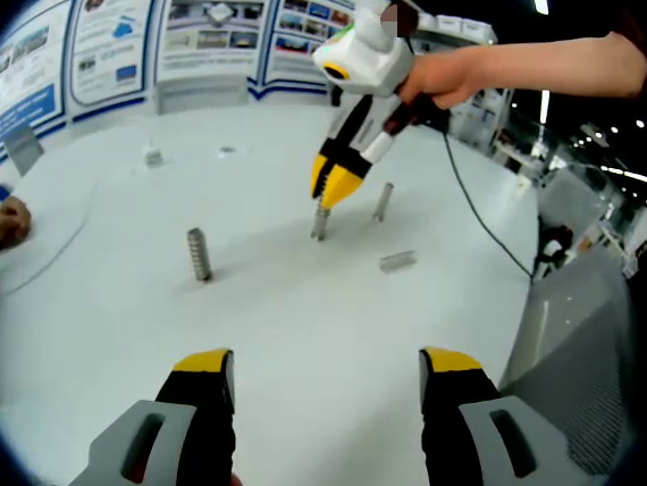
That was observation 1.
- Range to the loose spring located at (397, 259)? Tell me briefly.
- The loose spring located at (397, 259) sits about 10.7 in away.
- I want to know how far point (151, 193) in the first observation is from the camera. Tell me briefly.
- 11.8 in.
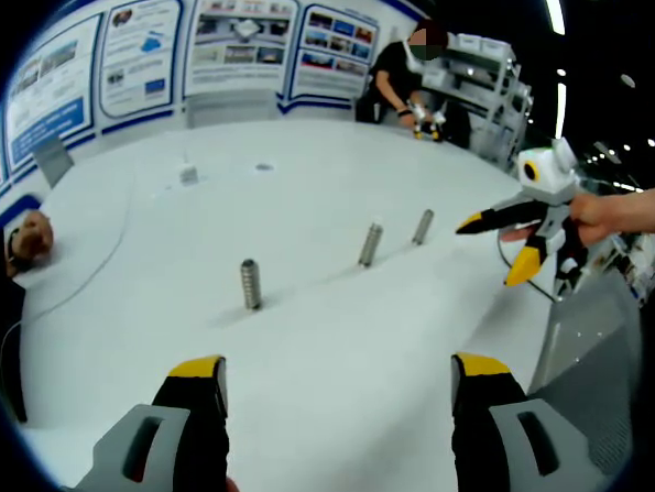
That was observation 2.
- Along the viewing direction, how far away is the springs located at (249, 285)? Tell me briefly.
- That's 7.3 in.
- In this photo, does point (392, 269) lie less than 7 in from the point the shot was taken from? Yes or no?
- No
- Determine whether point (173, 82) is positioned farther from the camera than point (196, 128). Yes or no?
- Yes
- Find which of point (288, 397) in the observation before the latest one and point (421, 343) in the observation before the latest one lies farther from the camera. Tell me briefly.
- I think point (421, 343) in the observation before the latest one.
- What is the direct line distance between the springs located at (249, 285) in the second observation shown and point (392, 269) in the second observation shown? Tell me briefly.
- Around 7.0 in, point to point.
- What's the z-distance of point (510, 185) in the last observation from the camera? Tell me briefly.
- 37.2 in, roughly.
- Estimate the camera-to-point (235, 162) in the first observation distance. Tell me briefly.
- That's 16.5 in.
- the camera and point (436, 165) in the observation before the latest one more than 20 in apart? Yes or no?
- Yes
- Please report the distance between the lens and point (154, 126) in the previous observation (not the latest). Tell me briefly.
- Roughly 22.8 in from the viewpoint.
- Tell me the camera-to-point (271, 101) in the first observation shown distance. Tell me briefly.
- It's 80.8 in away.
